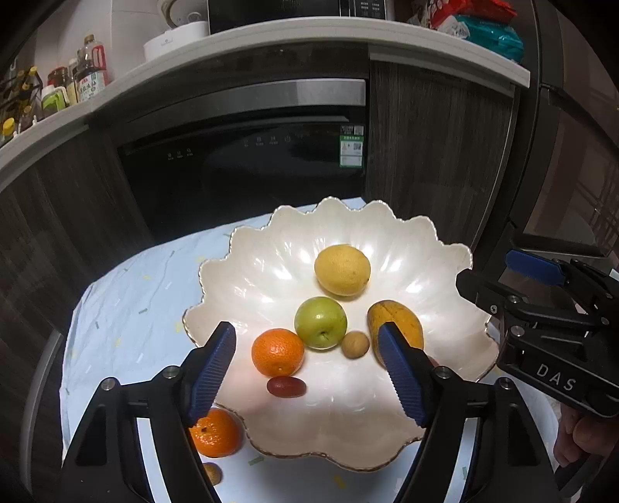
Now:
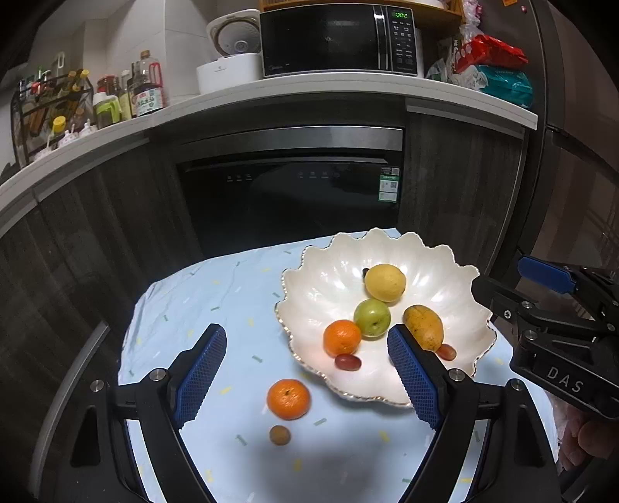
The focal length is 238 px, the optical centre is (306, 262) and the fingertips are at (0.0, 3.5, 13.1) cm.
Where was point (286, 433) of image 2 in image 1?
[219, 471]
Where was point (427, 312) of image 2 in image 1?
[400, 311]
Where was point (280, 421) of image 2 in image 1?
[207, 458]
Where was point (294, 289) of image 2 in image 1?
[216, 286]
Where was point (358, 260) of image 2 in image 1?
[307, 240]
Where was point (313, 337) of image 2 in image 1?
[240, 351]
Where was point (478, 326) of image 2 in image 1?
[472, 329]
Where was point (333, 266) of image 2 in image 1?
[274, 250]
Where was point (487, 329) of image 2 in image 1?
[485, 336]
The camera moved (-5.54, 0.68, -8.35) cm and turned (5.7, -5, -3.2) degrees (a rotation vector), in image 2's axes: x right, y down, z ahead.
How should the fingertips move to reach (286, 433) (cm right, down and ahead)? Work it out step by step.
Same point in image 1: (219, 471)
Lens distortion: too large to triangulate
Depth by eye ~ 19.7 cm
Right of the camera ~ -2.0 cm
Down from the camera ~ 17.4 cm
Offset = (right, down, depth) - fingertips = (-2.0, 17.4, 19.7) - (0.0, 3.5, 13.1) = (-2.0, 13.9, 6.6) cm
Between the fingers? no
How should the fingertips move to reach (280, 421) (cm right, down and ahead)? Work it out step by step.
Same point in image 1: (207, 458)
Lens distortion: too large to triangulate
Depth by eye ~ 21.9 cm
Right of the camera ~ -2.9 cm
Down from the camera ~ 17.4 cm
Offset = (right, down, depth) - fingertips = (-2.9, 17.4, 21.9) - (0.0, 3.5, 13.1) = (-2.9, 13.9, 8.8) cm
Between the fingers? no
